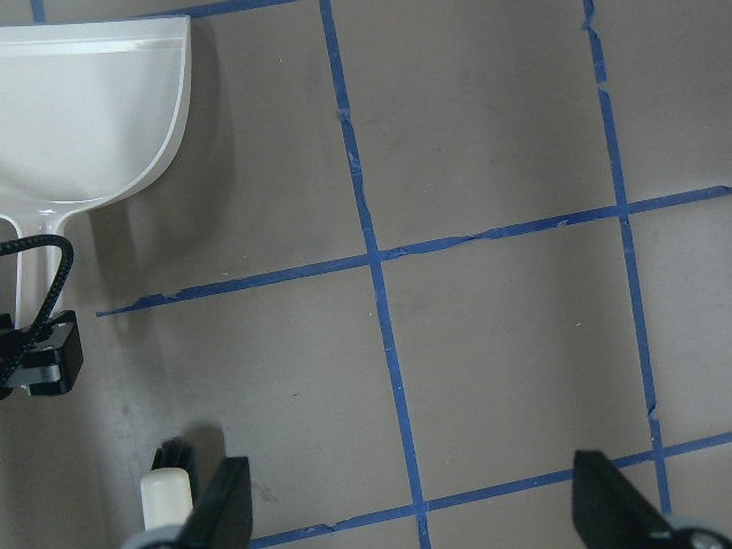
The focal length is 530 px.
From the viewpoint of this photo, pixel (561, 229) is 491 millimeters away.
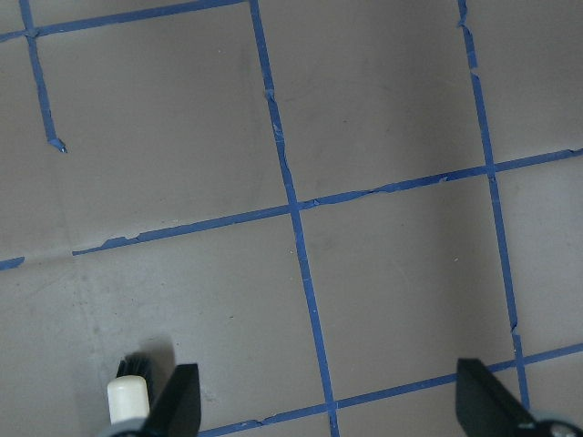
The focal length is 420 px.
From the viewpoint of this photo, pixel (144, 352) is 477 millimeters away.
